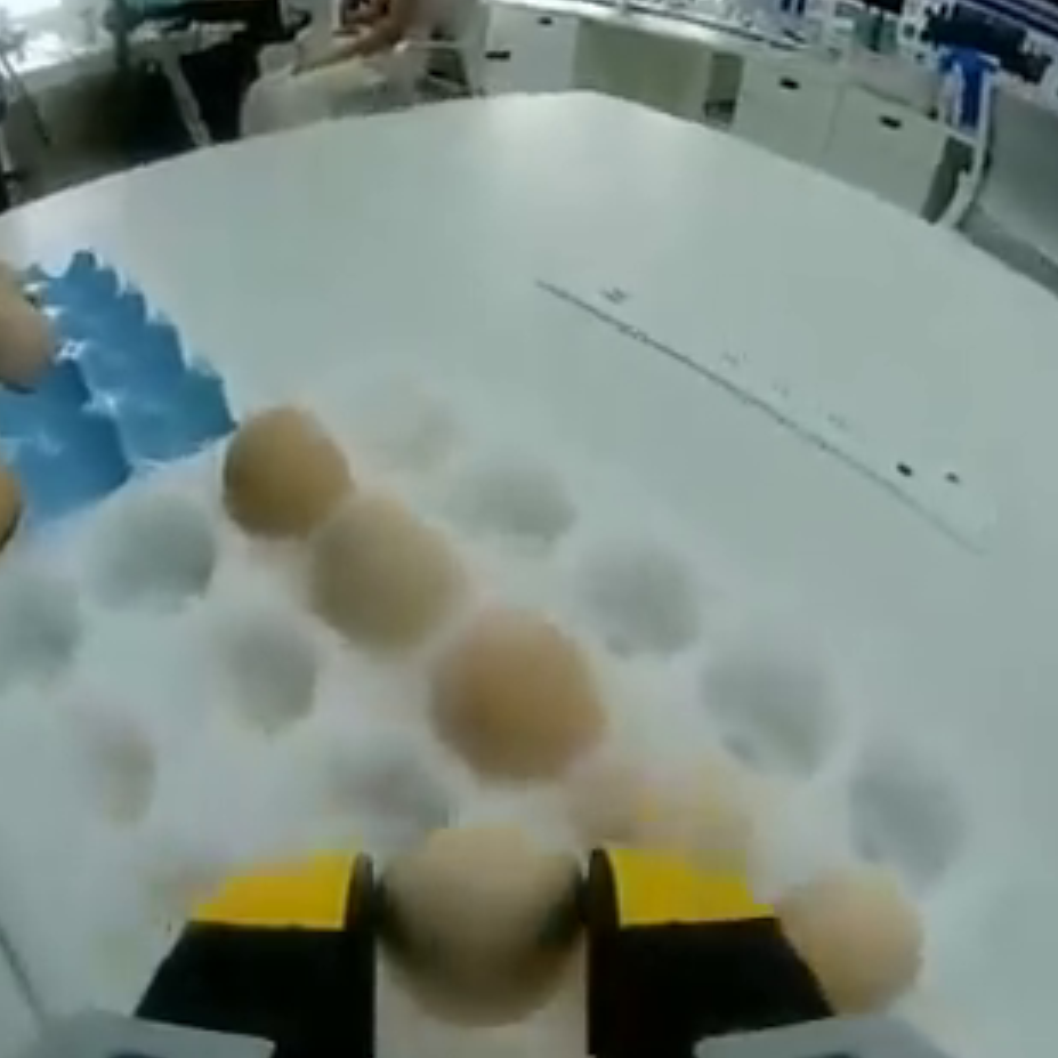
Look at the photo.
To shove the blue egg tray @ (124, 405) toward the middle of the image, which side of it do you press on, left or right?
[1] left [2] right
1
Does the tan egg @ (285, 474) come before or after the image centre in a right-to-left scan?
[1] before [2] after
2
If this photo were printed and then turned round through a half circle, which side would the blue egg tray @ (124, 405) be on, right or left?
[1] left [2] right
2
